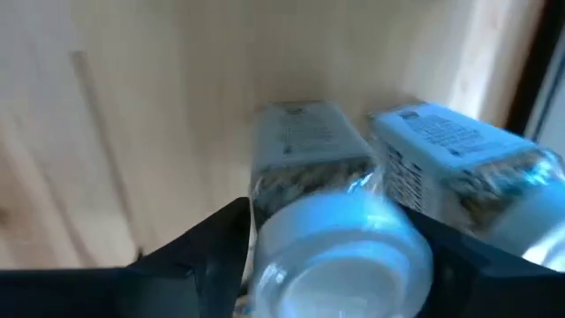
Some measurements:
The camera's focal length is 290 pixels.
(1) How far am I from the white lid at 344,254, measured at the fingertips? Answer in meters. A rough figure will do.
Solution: The fingertips are 0.04 m from the white lid at 344,254.
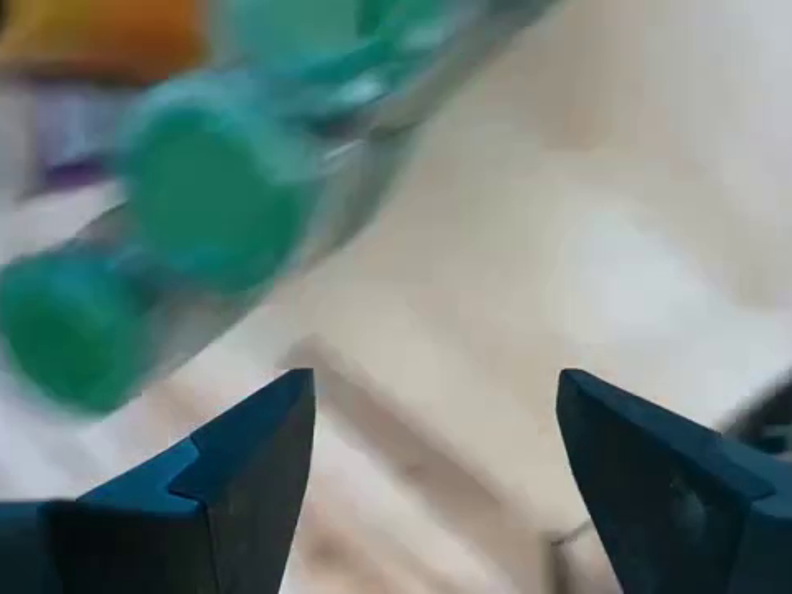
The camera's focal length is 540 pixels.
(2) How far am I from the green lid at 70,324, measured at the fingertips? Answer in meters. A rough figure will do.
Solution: The fingertips are 0.09 m from the green lid at 70,324.
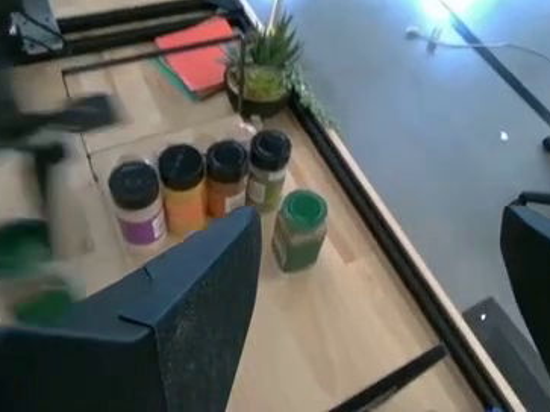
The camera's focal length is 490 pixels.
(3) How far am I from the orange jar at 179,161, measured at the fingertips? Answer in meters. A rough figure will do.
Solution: The fingertips are 0.41 m from the orange jar at 179,161.
